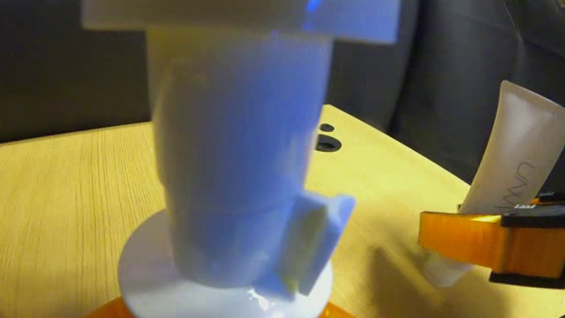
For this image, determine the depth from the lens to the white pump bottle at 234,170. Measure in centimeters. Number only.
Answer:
4.9
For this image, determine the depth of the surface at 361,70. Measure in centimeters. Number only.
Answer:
53.8
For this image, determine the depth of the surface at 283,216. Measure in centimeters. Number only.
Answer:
6.0
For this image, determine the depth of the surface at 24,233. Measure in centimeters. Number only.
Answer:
16.7
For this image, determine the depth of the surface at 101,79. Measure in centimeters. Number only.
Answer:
29.3
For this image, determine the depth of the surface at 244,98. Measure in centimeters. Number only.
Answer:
4.2
